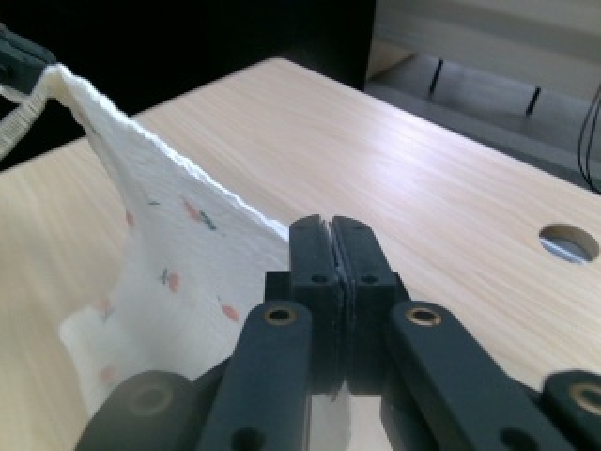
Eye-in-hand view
Which one is more distant from the lens: point (x=57, y=431) or point (x=138, y=153)? Answer: point (x=57, y=431)
Depth reading at point (x=44, y=412)? No need to be exact. Answer: 303 millimeters
Does point (x=305, y=123) or point (x=566, y=202) sit farther from the camera? Answer: point (x=305, y=123)
What's the camera's distance to point (x=354, y=31)? No need to be exact. Answer: 1370 millimeters
distance camera point (x=513, y=96)
No need to be exact. Answer: 1739 millimeters
